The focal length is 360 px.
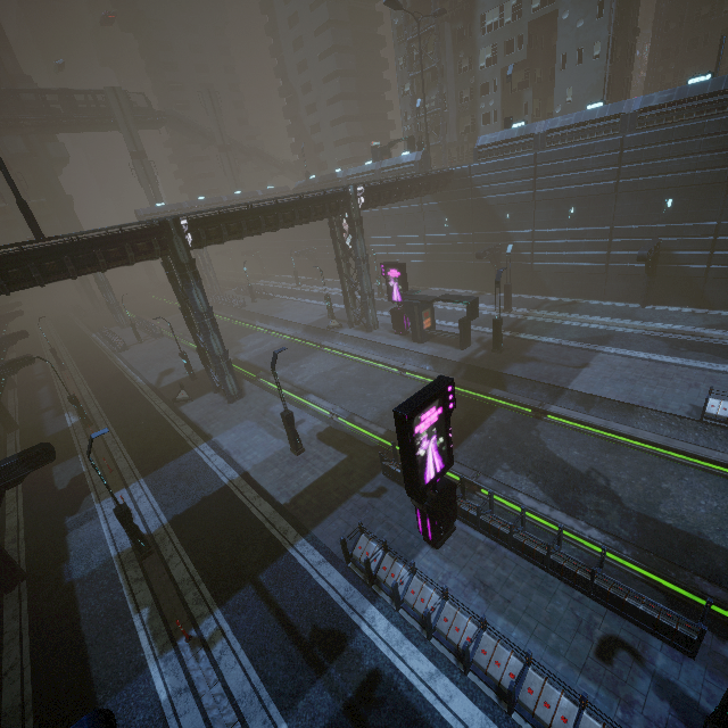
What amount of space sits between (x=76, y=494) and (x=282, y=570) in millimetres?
13514

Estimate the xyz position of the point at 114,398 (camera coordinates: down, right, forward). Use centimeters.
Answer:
(279, -2010, 2930)

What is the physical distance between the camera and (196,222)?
67.6ft

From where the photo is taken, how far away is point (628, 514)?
14.0 metres

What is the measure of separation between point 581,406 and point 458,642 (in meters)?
14.3

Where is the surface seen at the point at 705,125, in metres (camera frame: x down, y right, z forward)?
(-14.60, 20.94, 22.30)

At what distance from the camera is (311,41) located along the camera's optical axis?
5778 centimetres

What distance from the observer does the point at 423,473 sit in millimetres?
11414

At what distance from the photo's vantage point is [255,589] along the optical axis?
12648mm

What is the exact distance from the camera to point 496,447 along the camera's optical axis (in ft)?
60.7

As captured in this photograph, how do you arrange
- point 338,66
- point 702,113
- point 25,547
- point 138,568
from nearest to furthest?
point 138,568 < point 25,547 < point 702,113 < point 338,66

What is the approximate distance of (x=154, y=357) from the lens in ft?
121

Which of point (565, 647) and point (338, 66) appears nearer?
point (565, 647)

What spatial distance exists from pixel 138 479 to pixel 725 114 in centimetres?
3982

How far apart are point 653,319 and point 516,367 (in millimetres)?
11838

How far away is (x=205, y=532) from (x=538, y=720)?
12780mm

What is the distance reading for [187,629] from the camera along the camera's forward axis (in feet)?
38.7

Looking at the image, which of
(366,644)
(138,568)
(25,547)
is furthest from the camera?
(25,547)

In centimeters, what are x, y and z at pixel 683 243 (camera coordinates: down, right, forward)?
(-833, 2215, 2527)

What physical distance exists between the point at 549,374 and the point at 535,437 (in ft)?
16.1

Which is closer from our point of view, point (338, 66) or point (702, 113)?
point (702, 113)

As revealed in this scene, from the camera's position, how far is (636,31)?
37.5 metres

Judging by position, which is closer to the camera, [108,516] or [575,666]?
[575,666]
